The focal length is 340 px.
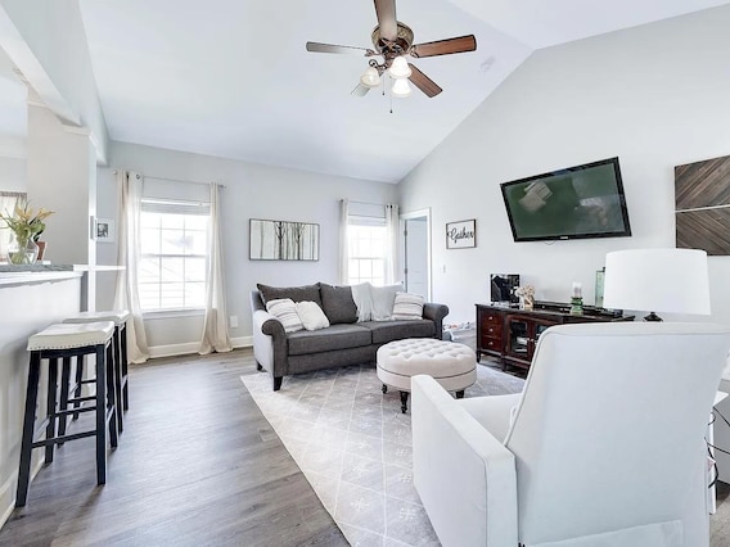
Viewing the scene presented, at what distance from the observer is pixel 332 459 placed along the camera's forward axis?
2.03 meters

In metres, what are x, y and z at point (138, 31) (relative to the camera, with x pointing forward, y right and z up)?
(2.88, -1.86, 1.99)

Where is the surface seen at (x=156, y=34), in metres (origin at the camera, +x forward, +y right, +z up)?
(2.91, -1.73, 2.00)

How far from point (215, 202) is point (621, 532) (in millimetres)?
4869

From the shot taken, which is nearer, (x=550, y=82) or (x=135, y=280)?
(x=550, y=82)

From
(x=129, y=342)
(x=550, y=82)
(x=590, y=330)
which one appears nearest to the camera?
(x=590, y=330)

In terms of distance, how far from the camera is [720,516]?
1.48 meters

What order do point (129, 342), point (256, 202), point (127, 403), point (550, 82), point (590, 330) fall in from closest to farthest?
point (590, 330) < point (127, 403) < point (550, 82) < point (129, 342) < point (256, 202)

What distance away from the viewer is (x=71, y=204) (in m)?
2.99

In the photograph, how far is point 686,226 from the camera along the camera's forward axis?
2.57 metres

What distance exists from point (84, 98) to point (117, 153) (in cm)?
146

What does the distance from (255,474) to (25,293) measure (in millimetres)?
1603

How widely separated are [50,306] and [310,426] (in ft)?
6.17

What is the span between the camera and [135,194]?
4.24m

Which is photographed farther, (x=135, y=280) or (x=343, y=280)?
(x=343, y=280)

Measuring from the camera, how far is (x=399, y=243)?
615cm

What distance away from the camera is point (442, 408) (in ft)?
4.27

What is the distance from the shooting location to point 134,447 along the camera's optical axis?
2.22m

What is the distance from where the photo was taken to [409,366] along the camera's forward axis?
249cm

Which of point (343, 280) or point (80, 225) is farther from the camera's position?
point (343, 280)

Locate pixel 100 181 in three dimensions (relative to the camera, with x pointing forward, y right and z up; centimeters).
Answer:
(414, -309, 108)

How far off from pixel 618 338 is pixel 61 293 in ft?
10.8

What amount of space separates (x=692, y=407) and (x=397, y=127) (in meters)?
4.37
